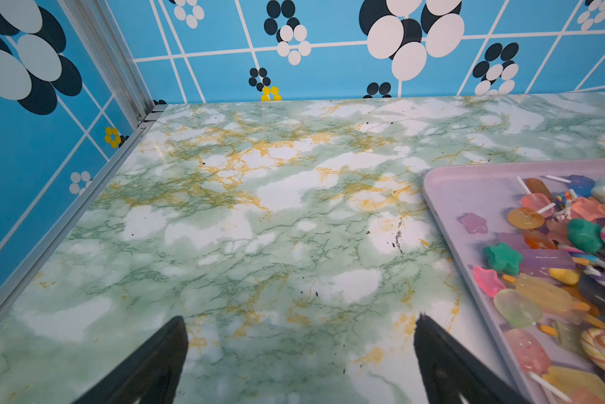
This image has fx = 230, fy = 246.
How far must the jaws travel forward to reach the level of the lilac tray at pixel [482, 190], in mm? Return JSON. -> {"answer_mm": 158}
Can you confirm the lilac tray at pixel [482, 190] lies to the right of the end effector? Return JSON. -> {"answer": true}
